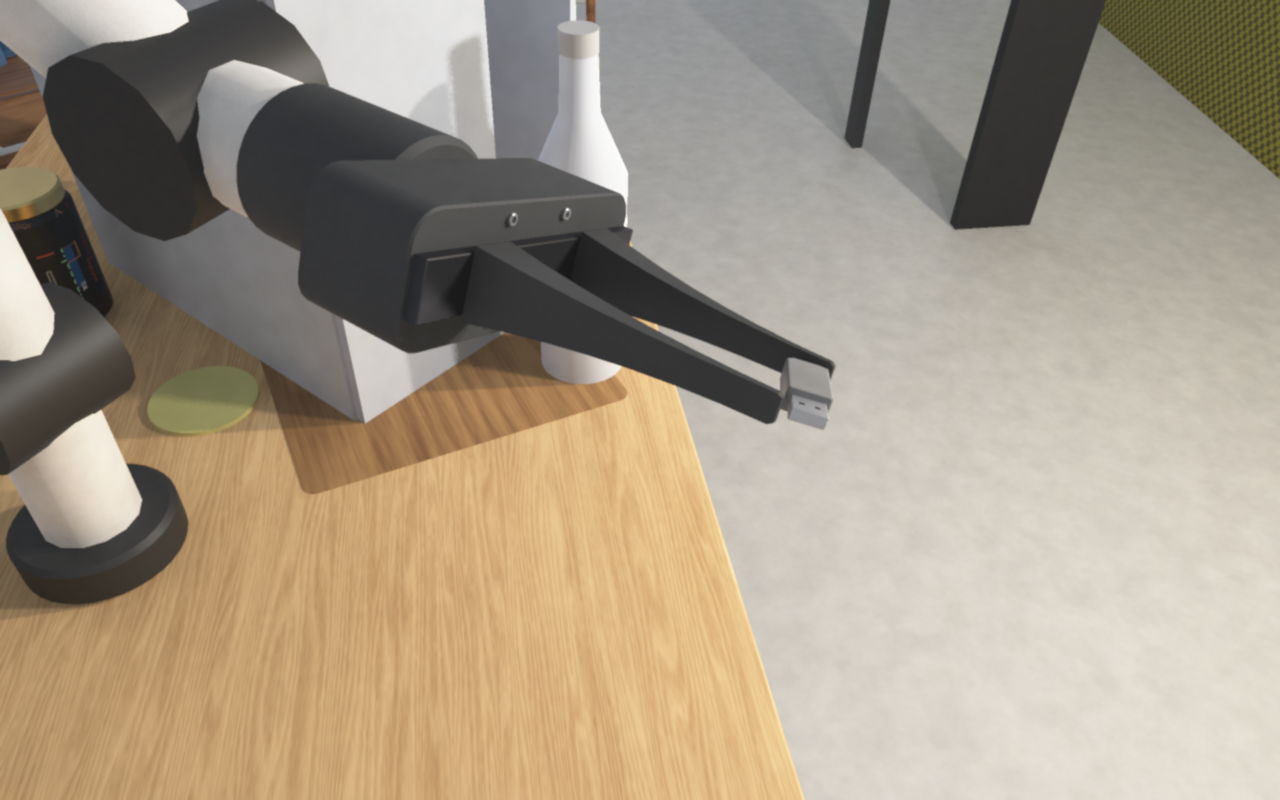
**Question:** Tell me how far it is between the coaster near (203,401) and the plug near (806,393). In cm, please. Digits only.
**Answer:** 65.5

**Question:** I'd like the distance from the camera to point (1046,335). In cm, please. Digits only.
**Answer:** 244.1

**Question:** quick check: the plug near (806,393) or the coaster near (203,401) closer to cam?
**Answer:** plug

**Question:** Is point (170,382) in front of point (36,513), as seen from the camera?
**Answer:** no

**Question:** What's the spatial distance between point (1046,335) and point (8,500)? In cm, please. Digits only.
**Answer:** 233.4

